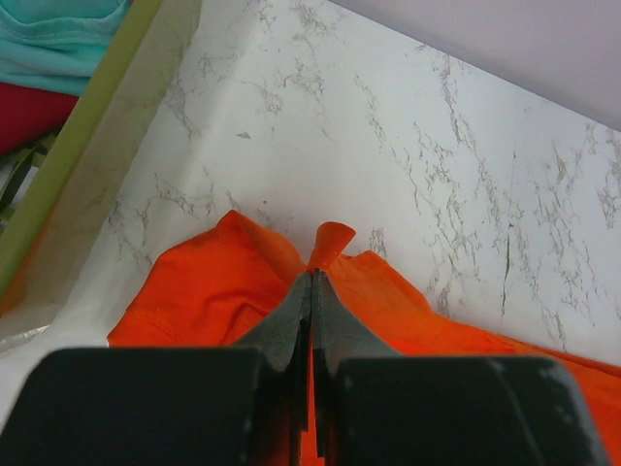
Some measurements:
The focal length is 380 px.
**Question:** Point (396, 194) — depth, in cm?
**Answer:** 37.3 cm or so.

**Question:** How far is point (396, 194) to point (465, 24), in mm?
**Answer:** About 194 mm apart.

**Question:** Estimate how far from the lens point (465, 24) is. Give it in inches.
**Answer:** Roughly 15.4 in from the viewpoint.

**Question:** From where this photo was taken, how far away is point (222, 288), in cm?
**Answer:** Its depth is about 29.9 cm.

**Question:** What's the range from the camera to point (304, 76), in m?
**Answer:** That's 0.363 m.

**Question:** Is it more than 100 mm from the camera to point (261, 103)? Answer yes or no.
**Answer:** Yes.

